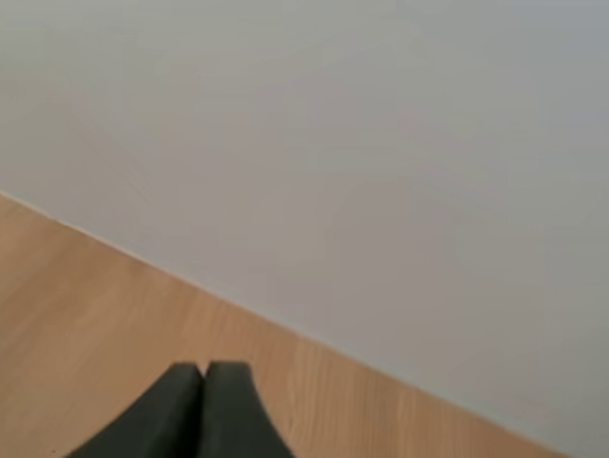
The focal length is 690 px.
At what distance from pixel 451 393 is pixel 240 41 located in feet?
0.991

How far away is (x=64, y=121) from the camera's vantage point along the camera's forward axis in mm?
483

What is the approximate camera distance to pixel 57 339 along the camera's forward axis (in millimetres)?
410

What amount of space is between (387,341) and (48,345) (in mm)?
242

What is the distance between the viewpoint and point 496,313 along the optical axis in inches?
19.55

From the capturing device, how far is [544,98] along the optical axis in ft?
1.415

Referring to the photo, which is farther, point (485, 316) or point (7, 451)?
point (485, 316)

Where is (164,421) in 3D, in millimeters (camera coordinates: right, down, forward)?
(-19, 25, 91)

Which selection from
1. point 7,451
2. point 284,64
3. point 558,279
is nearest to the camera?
point 7,451

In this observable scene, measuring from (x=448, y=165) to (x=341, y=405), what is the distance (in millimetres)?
178

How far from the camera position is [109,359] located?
415 millimetres

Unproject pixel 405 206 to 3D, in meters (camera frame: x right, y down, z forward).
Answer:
(0.069, -0.015, 0.473)

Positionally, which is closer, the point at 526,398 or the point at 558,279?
the point at 558,279

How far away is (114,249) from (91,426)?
0.177 metres

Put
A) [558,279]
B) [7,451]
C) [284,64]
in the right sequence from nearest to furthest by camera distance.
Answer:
[7,451] < [284,64] < [558,279]

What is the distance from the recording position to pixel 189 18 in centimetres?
44.1

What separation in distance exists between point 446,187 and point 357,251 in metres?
0.077

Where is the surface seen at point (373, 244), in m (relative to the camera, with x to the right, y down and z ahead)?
(0.048, 0.010, 0.488)

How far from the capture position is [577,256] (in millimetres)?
471

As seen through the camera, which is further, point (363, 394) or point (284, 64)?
point (363, 394)

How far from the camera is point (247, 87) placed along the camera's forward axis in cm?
45.4

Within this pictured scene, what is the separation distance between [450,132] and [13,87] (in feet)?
0.999

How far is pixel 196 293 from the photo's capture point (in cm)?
51.2
